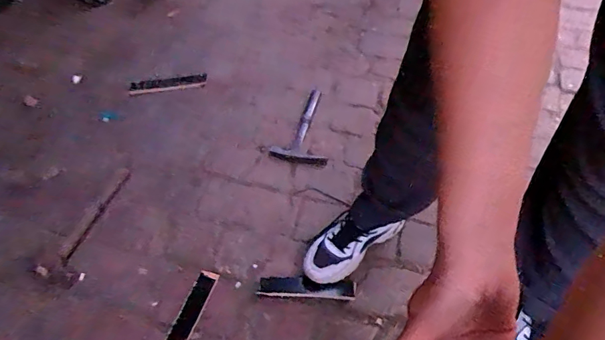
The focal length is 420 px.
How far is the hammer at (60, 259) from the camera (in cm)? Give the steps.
Opposite edges: (130, 171), (35, 278)
Physical size across the line of sight ≈ 34.0 cm
Size in the image = √((130 - 35)² + (278 - 171)²) = 143 px
Distance = focal length · physical size / size in the image = 420 · 34.0 / 143 = 99.9 cm
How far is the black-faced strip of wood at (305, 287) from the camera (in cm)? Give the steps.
Opposite edges: (259, 284), (355, 289)
Physical size across the line of sight ≈ 20.8 cm
Size in the image = √((355 - 259)² + (289 - 284)²) = 96 px
Distance = focal length · physical size / size in the image = 420 · 20.8 / 96 = 91.0 cm
